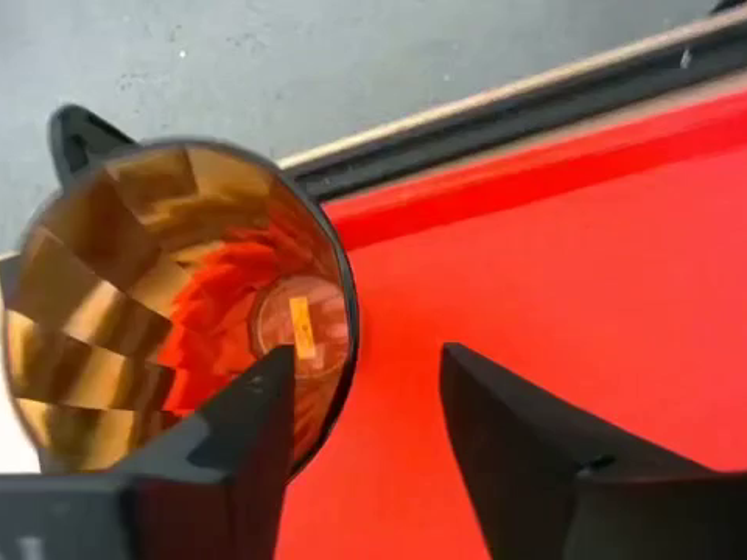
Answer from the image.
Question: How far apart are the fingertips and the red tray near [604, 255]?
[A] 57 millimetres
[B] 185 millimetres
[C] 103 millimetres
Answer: B

